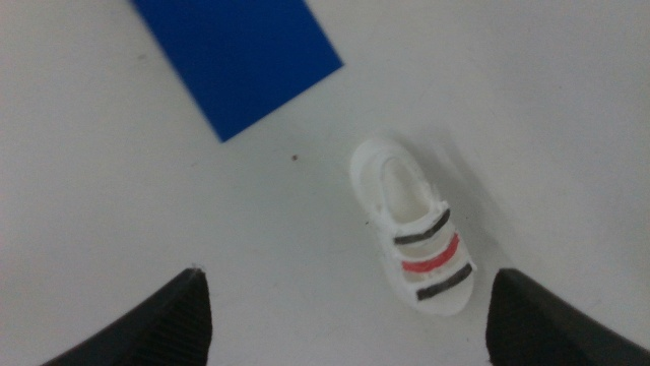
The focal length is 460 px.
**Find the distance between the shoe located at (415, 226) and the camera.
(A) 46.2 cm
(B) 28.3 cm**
B

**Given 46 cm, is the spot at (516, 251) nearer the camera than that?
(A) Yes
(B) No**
A

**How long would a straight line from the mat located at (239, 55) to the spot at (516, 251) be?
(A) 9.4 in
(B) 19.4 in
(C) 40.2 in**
A

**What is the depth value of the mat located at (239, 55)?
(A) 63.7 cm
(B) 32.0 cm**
B

